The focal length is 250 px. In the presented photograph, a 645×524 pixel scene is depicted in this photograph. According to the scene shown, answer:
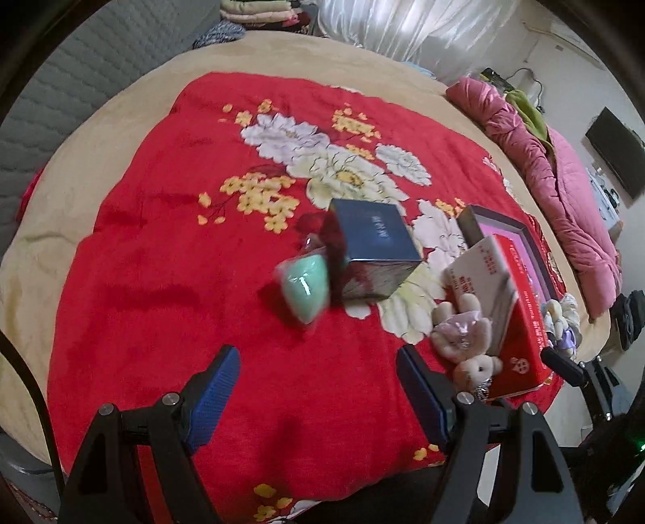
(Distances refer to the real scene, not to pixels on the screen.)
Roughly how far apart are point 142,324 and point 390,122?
576 millimetres

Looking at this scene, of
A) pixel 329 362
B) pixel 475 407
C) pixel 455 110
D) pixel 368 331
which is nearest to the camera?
pixel 475 407

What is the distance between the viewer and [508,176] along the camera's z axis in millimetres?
614

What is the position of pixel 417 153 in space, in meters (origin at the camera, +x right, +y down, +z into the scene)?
(0.199, -0.261, 0.429)

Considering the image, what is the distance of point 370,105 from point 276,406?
60.9cm

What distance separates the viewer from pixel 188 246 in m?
0.218

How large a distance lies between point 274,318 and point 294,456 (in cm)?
12.3

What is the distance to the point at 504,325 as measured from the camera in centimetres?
20.5

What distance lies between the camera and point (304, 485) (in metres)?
0.153

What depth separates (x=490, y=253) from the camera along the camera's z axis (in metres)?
0.227

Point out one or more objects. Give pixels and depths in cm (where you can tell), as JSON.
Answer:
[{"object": "red floral blanket", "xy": [161, 262], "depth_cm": 19.8}, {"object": "red book", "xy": [514, 318], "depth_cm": 19.5}, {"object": "small plush bear", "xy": [465, 336], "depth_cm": 22.4}, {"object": "pink quilt", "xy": [564, 189]}, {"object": "beige bed", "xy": [120, 108]}, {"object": "shiny blue box", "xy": [372, 251], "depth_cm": 20.3}]

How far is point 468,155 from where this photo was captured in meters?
0.498

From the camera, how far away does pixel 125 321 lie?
0.555 ft

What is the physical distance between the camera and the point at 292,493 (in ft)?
0.479

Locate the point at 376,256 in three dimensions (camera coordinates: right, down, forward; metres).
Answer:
(0.046, -0.021, 0.201)

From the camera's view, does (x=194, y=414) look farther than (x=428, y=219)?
No

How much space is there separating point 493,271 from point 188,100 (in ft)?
1.815
